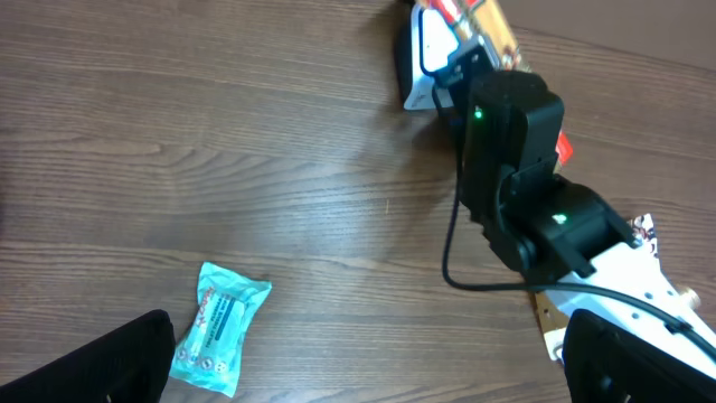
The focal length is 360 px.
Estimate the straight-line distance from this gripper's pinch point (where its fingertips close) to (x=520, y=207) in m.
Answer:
0.251

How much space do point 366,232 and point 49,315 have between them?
0.366 metres

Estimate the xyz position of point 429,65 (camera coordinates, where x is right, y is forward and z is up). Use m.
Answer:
(0.085, 0.453, 0.171)

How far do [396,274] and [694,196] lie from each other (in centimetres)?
56.2

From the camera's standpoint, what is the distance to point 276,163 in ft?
1.520

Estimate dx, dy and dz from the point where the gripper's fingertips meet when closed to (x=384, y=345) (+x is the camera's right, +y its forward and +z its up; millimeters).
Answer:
(32, 377, -152)

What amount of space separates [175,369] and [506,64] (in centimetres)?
49.9

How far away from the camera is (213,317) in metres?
0.404

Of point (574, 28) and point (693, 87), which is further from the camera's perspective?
point (693, 87)

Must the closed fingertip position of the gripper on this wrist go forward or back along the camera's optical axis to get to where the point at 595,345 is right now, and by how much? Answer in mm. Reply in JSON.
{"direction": "back", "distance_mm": 24}

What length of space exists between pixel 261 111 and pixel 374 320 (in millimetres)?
307

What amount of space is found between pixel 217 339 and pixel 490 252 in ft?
1.230

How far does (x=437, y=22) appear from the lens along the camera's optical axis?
444 millimetres

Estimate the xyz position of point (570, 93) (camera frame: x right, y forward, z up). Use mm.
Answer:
(339, 585, 177)

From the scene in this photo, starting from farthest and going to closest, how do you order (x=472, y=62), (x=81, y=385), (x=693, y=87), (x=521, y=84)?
(x=693, y=87) → (x=472, y=62) → (x=521, y=84) → (x=81, y=385)

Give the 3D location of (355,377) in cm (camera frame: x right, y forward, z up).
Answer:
(-0.7, 45.9, -22.2)

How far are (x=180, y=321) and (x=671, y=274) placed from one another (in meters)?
0.747

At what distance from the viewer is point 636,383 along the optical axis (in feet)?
0.201

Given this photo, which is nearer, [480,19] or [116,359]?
[116,359]

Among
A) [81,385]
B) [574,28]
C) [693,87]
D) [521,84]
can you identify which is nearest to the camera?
[81,385]

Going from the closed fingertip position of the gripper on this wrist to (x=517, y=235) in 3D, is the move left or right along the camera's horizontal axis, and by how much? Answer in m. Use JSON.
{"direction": "right", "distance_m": 0.128}

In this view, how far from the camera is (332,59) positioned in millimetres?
496

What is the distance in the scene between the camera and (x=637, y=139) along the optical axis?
2.001 feet

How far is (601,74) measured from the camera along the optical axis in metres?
0.605

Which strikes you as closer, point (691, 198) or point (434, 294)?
point (434, 294)

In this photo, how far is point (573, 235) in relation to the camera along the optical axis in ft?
0.915

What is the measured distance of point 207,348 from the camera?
0.400 metres
